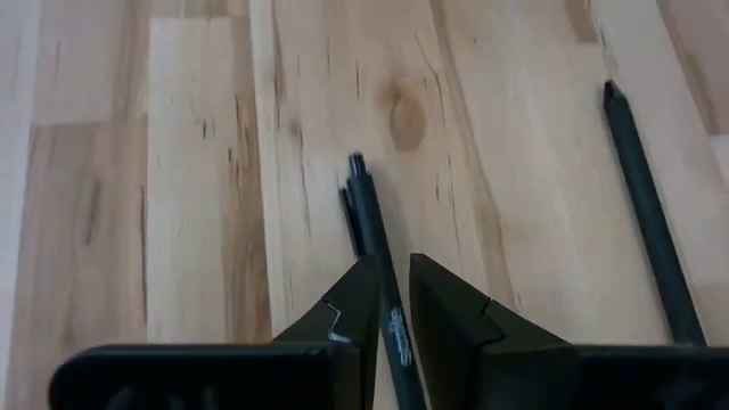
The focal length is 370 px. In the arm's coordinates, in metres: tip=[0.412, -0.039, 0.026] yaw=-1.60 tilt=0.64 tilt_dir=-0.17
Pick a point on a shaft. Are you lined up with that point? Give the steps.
Shaft: pixel (388, 306)
Spot straight below the gripper: (383, 282)
Offset right in the picture ≈ 0.002 m
Offset up in the picture ≈ -0.009 m
Picture right, in the arm's axes = (cos(yaw), sin(yaw)) = (cos(-1.60), sin(-1.60)) = (-0.029, -1.000)
Picture up, in the arm's axes = (-sin(yaw), cos(yaw)) = (1.000, -0.029)
Move = offset right * picture right + offset up * picture up = 0.002 * (-0.029, -1.000) + (-0.009) * (1.000, -0.029) = (-0.009, -0.002) m
Target = tip + move = (0.412, -0.039) + (-0.009, -0.002) = (0.403, -0.041) m
Distance to move = sqrt((-0.009)^2 + (-0.002)^2) = 0.009 m
Lined up (within 0.02 m)? 0.009 < 0.02, so yes
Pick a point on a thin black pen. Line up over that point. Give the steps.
Thin black pen: pixel (370, 216)
Spot straight below the gripper: (383, 282)
Offset right in the picture ≈ -0.006 m
Offset up in the picture ≈ 0.026 m
Picture right, in the arm's axes = (cos(yaw), sin(yaw)) = (cos(-1.60), sin(-1.60)) = (-0.029, -1.000)
Picture up, in the arm's axes = (-sin(yaw), cos(yaw)) = (1.000, -0.029)
Move = offset right * picture right + offset up * picture up = -0.006 * (-0.029, -1.000) + 0.026 * (1.000, -0.029) = (0.026, 0.005) m
Target = tip + move = (0.412, -0.039) + (0.026, 0.005) = (0.438, -0.034) m
Distance to move = sqrt(0.026^2 + 0.005^2) = 0.026 m
Lined up to begin with (within 0.02 m)? 0.026 >= 0.02, so no
